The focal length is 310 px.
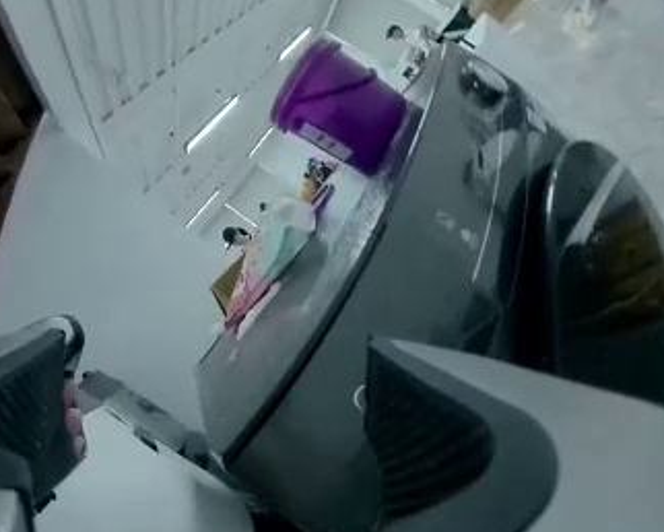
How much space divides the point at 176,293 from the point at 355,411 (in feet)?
4.999

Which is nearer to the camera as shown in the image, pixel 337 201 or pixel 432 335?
pixel 432 335

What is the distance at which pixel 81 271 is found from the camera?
1.261m

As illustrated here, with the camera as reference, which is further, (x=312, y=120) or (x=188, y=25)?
(x=188, y=25)

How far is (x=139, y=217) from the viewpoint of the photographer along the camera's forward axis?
147.1 cm

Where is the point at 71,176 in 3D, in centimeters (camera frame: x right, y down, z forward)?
(-144.3, -45.9, 128.7)

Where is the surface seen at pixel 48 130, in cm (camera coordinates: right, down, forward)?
(-167.1, -76.9, 122.7)

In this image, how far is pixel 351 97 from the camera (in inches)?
16.06

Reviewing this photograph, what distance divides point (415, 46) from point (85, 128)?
4775 mm

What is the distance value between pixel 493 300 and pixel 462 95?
0.793 feet

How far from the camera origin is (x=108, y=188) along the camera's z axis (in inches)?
55.14

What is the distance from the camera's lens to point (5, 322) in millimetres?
1004

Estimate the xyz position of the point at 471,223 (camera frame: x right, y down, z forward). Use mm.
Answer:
(129, -34, 298)

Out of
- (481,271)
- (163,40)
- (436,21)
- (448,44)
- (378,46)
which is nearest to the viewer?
(481,271)

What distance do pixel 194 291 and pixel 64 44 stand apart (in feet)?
5.051

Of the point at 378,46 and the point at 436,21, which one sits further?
the point at 378,46

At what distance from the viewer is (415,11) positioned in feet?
14.051

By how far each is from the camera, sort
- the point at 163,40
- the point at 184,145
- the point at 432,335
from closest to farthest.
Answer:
the point at 432,335, the point at 163,40, the point at 184,145

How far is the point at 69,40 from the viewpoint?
921 mm

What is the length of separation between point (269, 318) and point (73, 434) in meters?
0.244

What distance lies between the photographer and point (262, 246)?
20.08 inches

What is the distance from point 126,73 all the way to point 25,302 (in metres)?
1.934

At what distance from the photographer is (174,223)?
1.571m
